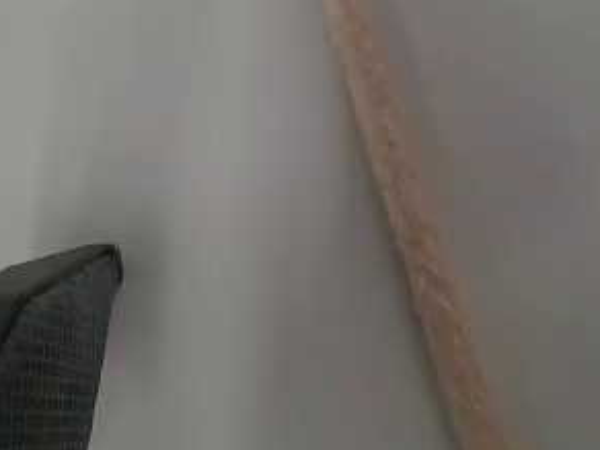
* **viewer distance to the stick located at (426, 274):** 10.7 centimeters.
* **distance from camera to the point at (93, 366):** 9.1 centimeters.
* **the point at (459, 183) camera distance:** 10.7 centimeters.
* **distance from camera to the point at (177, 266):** 10.6 centimeters.
